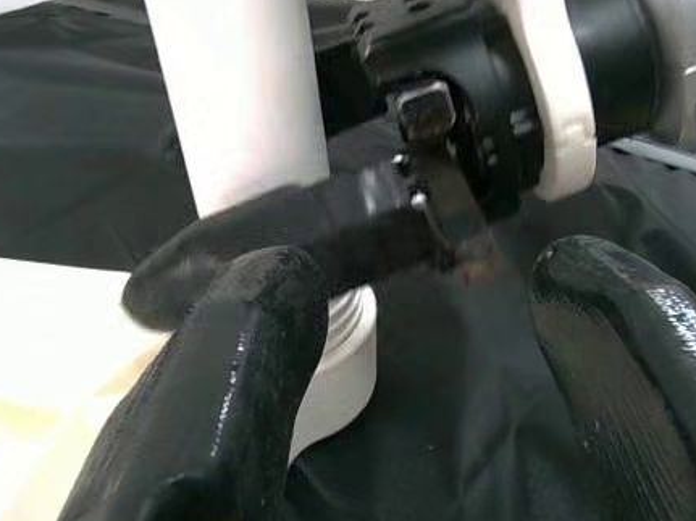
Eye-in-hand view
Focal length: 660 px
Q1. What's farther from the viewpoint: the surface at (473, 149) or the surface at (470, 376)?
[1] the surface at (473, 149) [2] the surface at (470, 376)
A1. 2

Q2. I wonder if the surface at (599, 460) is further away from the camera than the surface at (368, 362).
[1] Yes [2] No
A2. 2

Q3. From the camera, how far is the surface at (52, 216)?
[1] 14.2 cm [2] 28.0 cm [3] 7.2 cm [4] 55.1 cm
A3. 2

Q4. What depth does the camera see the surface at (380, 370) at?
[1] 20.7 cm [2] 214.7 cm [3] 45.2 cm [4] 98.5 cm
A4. 1

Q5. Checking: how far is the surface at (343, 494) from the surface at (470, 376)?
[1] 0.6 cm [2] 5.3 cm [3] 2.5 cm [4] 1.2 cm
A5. 2

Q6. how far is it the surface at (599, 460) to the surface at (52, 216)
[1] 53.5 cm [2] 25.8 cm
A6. 2

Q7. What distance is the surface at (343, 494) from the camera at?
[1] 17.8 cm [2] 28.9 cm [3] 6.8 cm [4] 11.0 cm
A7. 1

